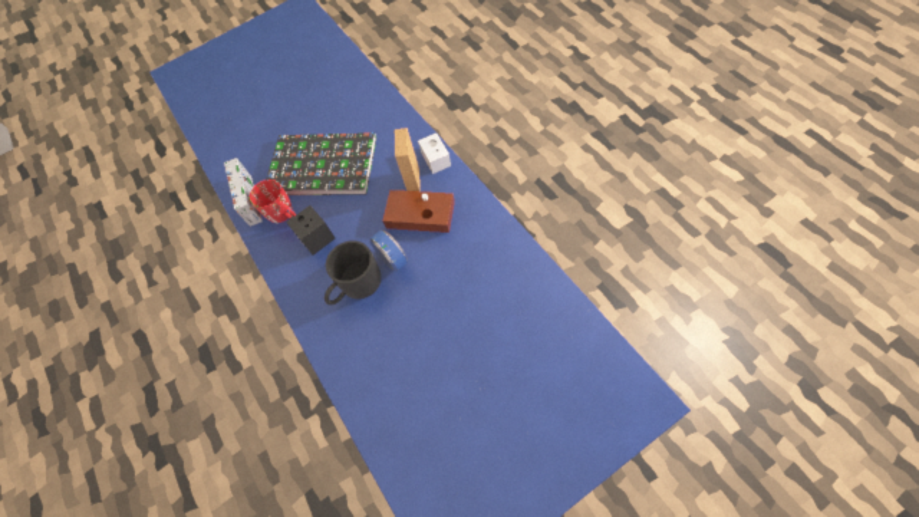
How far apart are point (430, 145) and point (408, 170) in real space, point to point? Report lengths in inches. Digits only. 5
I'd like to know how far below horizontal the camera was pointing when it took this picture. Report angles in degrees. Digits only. 62
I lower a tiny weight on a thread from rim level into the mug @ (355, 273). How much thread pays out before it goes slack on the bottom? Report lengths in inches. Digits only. 3
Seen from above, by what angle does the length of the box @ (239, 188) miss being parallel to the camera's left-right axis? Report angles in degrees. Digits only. 68
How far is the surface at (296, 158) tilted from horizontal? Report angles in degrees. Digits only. 0
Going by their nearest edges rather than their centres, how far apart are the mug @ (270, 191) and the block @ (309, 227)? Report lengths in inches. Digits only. 1
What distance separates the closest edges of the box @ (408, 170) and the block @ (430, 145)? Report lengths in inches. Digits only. 1
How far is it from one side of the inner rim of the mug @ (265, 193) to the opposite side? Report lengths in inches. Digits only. 3
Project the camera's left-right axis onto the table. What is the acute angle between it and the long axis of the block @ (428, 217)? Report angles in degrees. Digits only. 8
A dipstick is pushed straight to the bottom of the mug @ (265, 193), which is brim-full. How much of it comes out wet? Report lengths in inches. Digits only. 3
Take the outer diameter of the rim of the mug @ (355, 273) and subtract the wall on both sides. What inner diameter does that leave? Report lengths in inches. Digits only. 3
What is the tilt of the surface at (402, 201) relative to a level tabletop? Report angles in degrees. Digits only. 0
